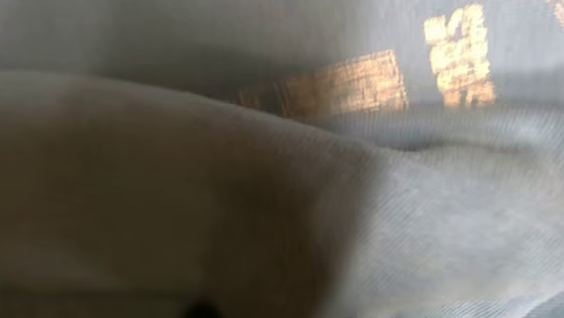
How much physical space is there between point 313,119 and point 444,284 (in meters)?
0.049

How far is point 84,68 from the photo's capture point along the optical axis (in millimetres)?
91

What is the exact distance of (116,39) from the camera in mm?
90

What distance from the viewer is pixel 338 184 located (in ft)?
0.317

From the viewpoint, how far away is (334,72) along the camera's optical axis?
9.5cm

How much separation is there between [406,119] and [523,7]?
0.034 m

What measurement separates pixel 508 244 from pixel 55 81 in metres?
0.106

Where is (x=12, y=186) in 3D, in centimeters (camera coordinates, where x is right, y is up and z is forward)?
(-6.0, -0.6, 9.4)

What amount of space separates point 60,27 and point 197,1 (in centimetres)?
2.9

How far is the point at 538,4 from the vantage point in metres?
0.095

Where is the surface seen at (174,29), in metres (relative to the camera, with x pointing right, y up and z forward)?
(-0.022, 0.027, 0.090)

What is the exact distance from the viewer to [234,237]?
0.325ft

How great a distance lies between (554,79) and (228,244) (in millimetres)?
83

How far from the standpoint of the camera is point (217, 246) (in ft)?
0.325

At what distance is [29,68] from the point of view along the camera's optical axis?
90 mm

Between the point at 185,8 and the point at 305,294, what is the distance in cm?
6.8

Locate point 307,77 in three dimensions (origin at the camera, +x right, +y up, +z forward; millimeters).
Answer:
(6, 18, 95)

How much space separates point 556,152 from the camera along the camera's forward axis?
103mm
